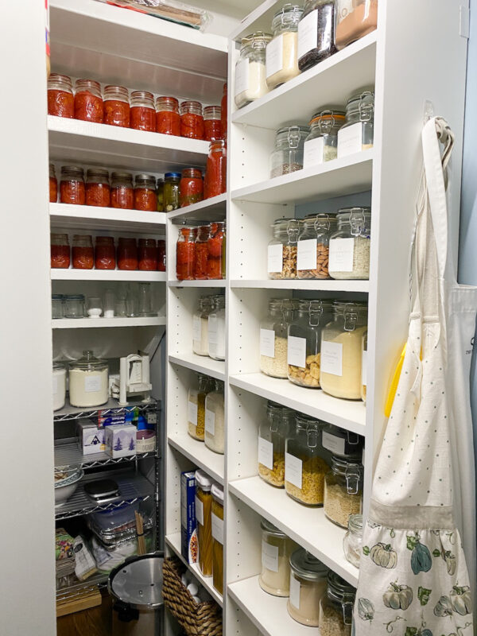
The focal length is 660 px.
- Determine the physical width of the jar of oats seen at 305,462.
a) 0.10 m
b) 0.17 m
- a
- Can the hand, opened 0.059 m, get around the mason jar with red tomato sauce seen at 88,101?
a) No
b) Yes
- a
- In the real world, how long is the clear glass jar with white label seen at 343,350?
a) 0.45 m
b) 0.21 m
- b
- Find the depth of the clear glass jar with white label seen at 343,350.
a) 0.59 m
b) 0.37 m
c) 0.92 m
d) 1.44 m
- d
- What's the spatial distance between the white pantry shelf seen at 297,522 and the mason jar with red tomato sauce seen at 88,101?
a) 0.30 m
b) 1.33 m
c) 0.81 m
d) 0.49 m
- b
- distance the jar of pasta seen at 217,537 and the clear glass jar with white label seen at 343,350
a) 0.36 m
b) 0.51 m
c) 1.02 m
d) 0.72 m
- d
